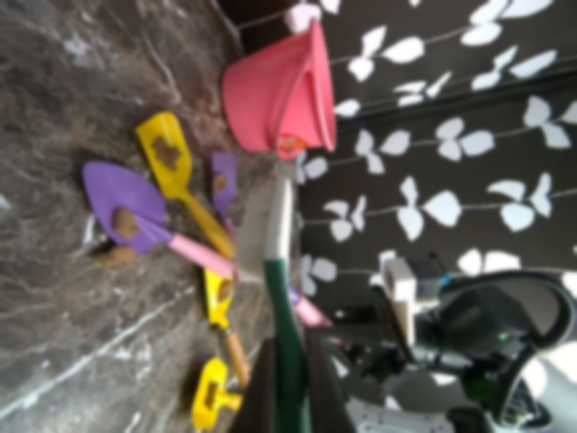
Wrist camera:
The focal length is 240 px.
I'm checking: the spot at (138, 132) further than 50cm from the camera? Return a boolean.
false

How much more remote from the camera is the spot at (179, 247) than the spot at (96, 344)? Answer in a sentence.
With the spot at (96, 344) set to zero depth, the spot at (179, 247) sits at 7.9cm.

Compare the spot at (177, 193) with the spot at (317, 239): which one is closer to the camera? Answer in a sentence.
Looking at the spot at (177, 193) and the spot at (317, 239), the camera sits closer to the spot at (177, 193).

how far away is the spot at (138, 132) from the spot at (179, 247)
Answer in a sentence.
Measured point to point, the spot at (179, 247) and the spot at (138, 132) are 12.5cm apart.

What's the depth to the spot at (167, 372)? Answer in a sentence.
The camera sees the spot at (167, 372) at a depth of 28.0cm.

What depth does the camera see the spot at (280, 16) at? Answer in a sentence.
Seen from the camera, the spot at (280, 16) lies at a depth of 50.5cm.

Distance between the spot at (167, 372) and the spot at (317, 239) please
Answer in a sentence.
The segment joining the spot at (167, 372) and the spot at (317, 239) has a length of 68.6cm.

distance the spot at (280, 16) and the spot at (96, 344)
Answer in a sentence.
As the crow flies, the spot at (280, 16) to the spot at (96, 344) is 59.9cm.

